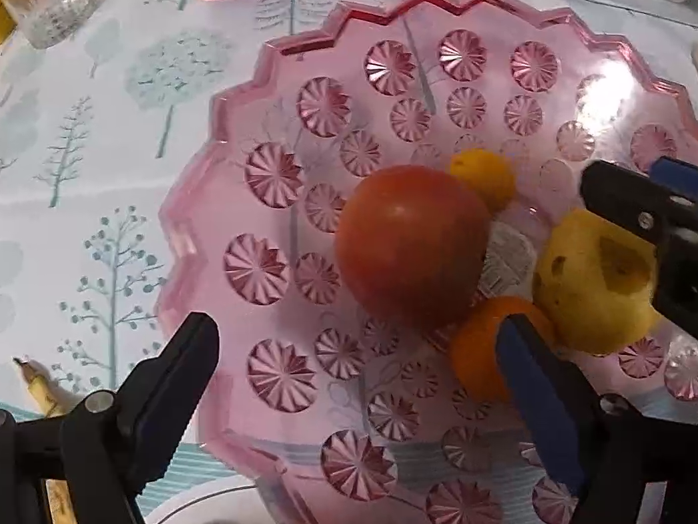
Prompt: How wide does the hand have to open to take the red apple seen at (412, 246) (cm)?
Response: Something like 5.8 cm.

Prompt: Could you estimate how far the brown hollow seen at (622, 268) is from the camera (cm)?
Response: Close to 13.9 cm.

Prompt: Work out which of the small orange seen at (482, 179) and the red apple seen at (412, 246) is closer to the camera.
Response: It's the red apple.

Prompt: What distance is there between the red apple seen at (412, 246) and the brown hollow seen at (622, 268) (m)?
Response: Around 0.089 m.

